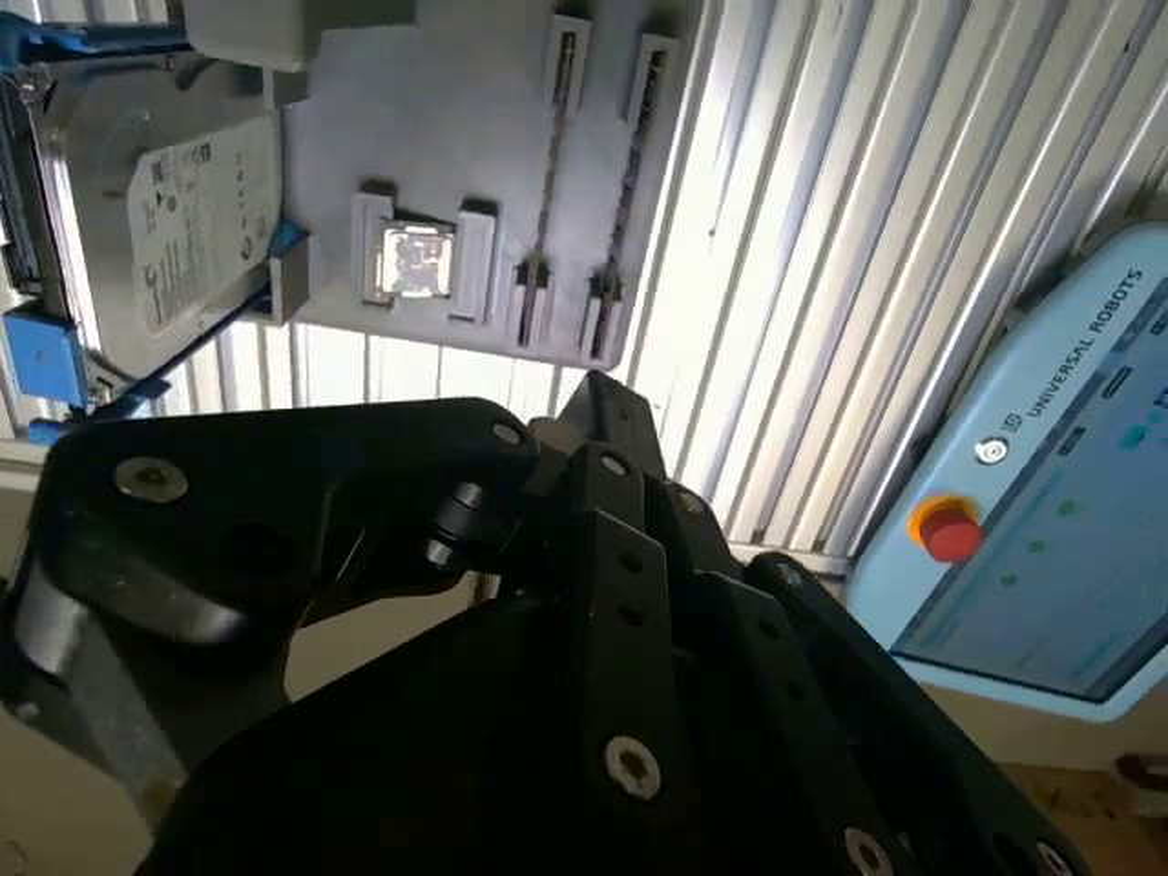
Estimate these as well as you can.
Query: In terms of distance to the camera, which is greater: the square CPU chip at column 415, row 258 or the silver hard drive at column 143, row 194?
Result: the square CPU chip
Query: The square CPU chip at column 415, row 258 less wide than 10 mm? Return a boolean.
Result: false
